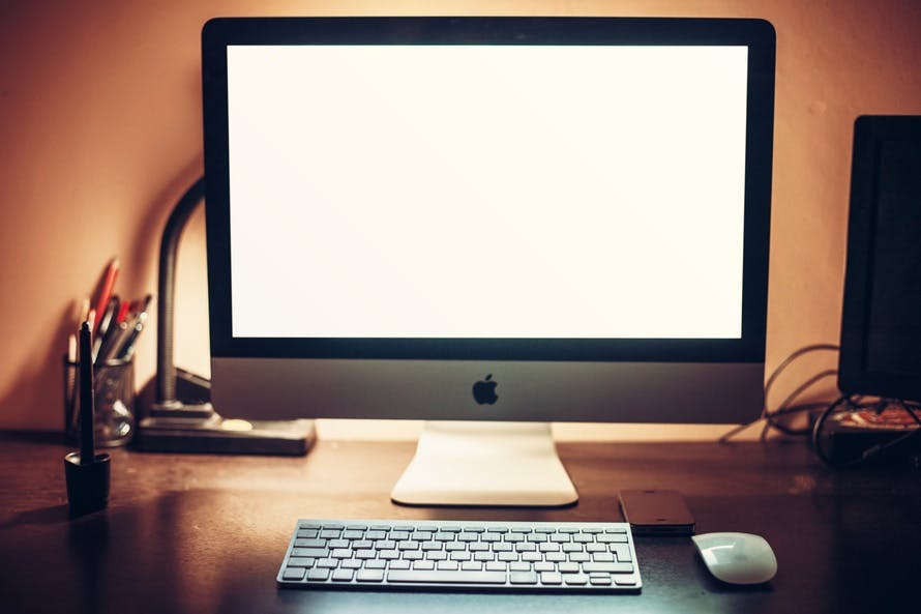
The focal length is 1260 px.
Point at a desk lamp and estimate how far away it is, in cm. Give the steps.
Location: (192, 390)
Opposite edges: (170, 214), (224, 452)
Apparent span = sqrt((224 - 170)^2 + (452 - 214)^2) = 244 px
Real span: about 25.0 cm
Depth = focal length * real span / apparent span = 1260 * 25.0 / 244 = 129.1 cm
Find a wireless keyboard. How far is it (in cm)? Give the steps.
Location: (461, 554)
Opposite edges: (287, 554), (634, 557)
Apparent span = sqrt((634 - 287)^2 + (557 - 554)^2) = 347 px
Real span: about 27.5 cm
Depth = focal length * real span / apparent span = 1260 * 27.5 / 347 = 99.9 cm
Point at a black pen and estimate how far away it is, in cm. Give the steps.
Location: (86, 396)
Opposite edges: (85, 322), (87, 464)
Apparent span = sqrt((87 - 85)^2 + (464 - 322)^2) = 142 px
Real span: about 12.5 cm
Depth = focal length * real span / apparent span = 1260 * 12.5 / 142 = 110.9 cm
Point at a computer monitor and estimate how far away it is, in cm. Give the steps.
Location: (488, 229)
Opposite edges: (207, 225), (766, 233)
Apparent span = sqrt((766 - 207)^2 + (233 - 225)^2) = 559 px
Real span: about 50.9 cm
Depth = focal length * real span / apparent span = 1260 * 50.9 / 559 = 114.7 cm
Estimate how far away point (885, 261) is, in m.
1.177
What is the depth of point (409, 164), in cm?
114.1
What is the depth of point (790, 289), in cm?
134.0
